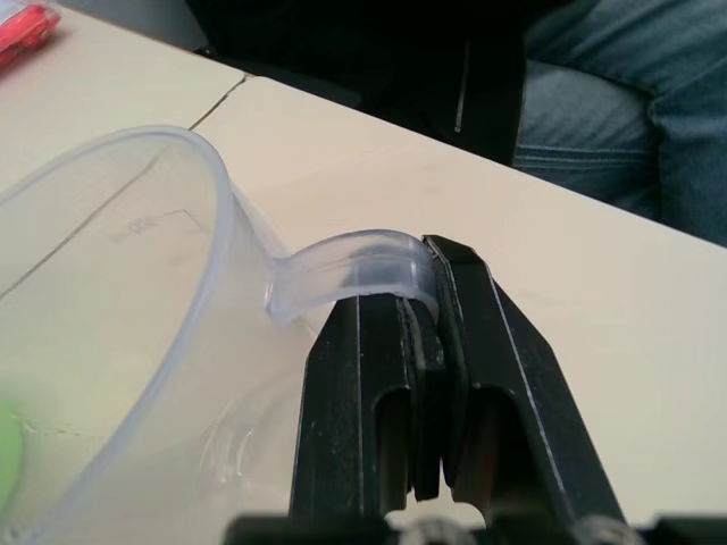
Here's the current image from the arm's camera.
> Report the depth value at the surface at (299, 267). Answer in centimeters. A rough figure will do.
About 8 centimeters.
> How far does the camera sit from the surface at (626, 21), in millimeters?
Depth: 444 millimeters.
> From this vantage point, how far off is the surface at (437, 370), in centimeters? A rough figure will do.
Approximately 6 centimeters.
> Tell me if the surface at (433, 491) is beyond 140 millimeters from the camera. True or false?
false
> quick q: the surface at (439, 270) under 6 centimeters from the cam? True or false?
false
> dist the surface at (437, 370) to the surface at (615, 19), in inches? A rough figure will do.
It's about 21 inches.
